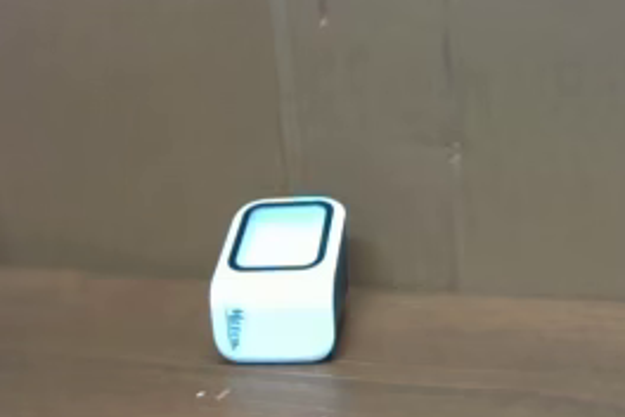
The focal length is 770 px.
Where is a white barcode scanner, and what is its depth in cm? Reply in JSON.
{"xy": [280, 271], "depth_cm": 55.5}
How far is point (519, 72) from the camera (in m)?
0.576
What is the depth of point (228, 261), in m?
0.569
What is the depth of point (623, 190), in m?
0.587
